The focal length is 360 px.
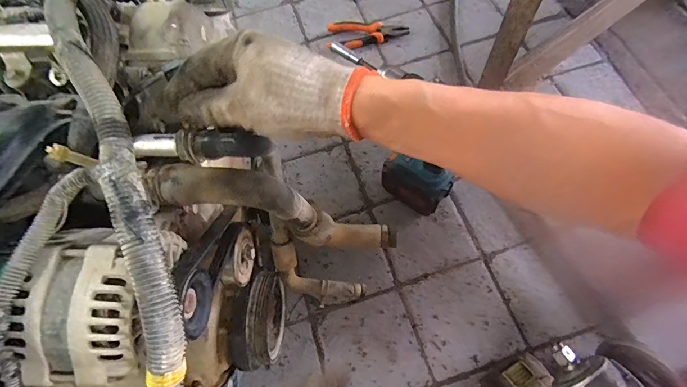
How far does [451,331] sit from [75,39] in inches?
23.27

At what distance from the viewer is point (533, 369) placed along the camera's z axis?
0.47 metres

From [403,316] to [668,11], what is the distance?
0.82 meters

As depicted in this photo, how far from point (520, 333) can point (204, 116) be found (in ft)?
1.81

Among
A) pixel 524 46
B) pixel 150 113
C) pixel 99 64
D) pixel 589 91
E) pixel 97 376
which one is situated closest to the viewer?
pixel 97 376

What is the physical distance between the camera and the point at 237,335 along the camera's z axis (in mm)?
439

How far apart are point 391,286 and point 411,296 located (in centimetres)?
3.7

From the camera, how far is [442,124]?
0.26 metres

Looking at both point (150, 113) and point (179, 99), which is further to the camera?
point (150, 113)

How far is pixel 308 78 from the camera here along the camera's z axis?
0.835ft

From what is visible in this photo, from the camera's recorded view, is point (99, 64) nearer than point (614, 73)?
Yes

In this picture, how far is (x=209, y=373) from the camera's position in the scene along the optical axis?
415 mm

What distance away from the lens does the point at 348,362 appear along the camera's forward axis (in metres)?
0.57

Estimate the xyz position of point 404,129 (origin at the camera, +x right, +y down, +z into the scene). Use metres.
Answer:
(0.045, -0.047, 0.269)

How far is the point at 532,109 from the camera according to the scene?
0.25 metres

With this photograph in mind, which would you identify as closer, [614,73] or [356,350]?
[356,350]

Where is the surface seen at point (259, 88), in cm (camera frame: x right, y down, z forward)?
(-5.9, -7.4, 25.6)

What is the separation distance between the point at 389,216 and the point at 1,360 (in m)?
0.54

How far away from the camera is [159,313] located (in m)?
0.24

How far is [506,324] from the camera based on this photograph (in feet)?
1.89

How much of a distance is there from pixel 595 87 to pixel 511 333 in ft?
1.75

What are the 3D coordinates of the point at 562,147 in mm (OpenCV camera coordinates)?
(159, -34, 263)

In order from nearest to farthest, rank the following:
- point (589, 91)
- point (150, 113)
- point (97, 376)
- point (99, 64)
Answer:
1. point (97, 376)
2. point (99, 64)
3. point (150, 113)
4. point (589, 91)
